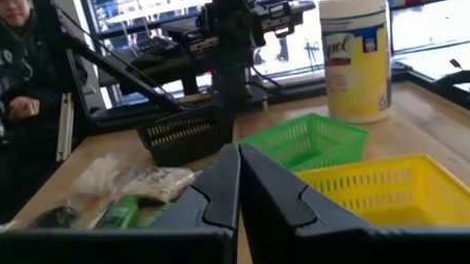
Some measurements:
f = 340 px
Shift needed to aim at the yellow basket at (x=401, y=191), excluding any forward motion, in inches? Round it. Answer in a sentence.
Slide 7 inches right and 6 inches down.
What's the fingertip-to-target distance if the target is the green basket at (x=313, y=142), in inches? Round it. Tell me briefly.
17 inches, roughly.
Looking down the gripper's axis, how far ahead of the tips is the yellow basket at (x=401, y=191), in inches? Round it. Answer in a sentence.
That'd be 8 inches.
